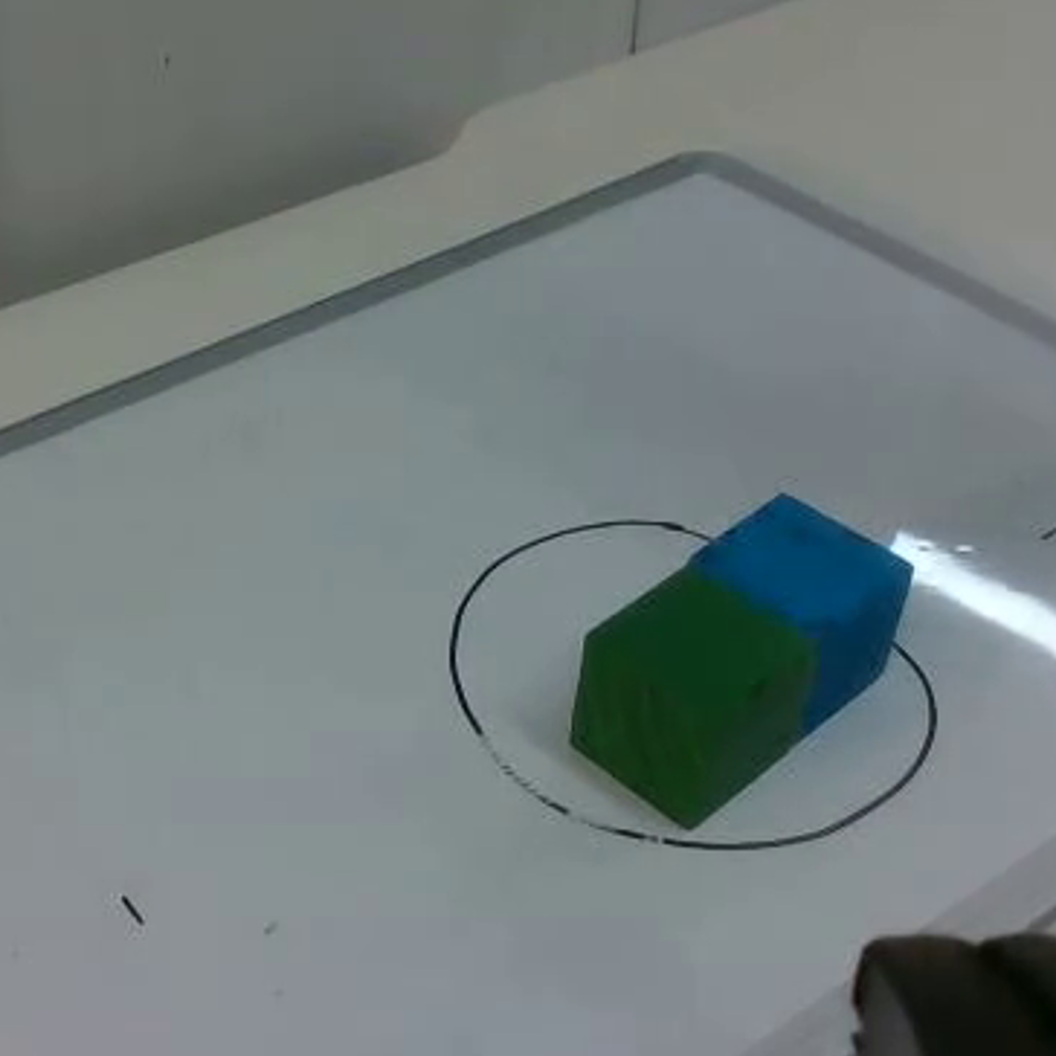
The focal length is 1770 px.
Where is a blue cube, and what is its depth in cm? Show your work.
Position in the image: (816, 590)
Endpoints: (760, 509), (875, 673)
Size in pixels = √((875 - 760)² + (673 - 509)²) = 200 px
Real size ≈ 6.1 cm
Distance from the camera = focal length · real size / size in pixels = 1770 · 6.1 / 200 = 54.0 cm
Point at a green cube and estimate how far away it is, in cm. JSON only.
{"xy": [677, 689], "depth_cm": 50.2}
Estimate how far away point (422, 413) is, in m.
0.694
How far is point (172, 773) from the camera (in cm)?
54.9
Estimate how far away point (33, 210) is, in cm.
79.5
